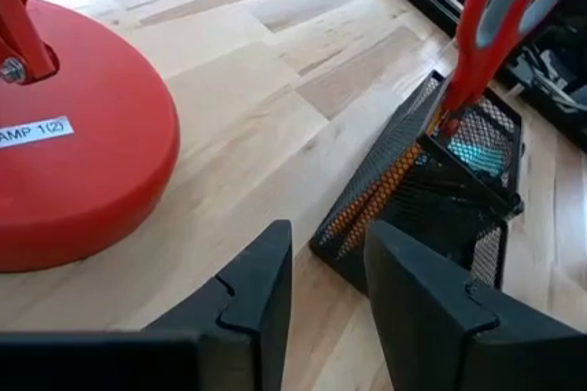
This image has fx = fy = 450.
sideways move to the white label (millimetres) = 125 to the left
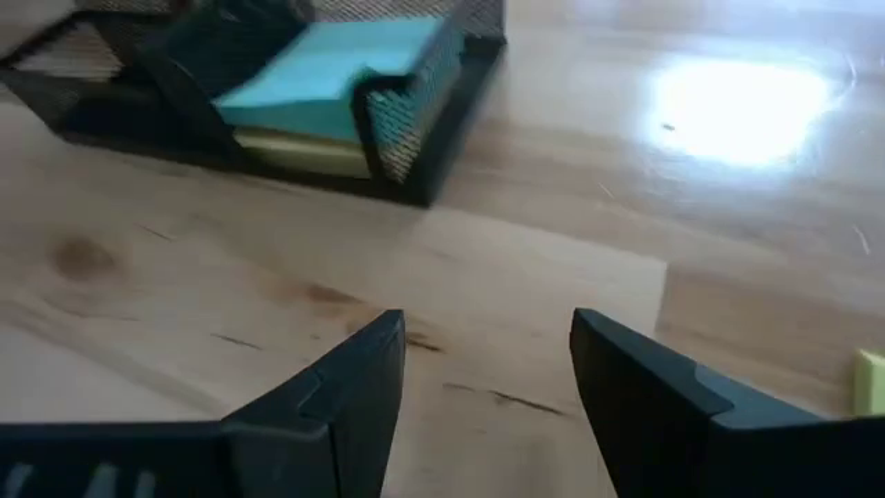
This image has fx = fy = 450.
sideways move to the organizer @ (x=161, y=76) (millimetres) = 117 to the left
